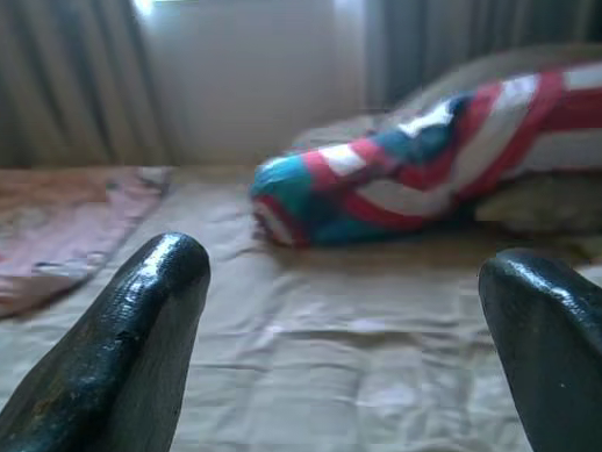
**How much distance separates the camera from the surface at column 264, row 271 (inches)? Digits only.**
35.3

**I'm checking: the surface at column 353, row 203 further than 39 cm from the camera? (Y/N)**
Y.

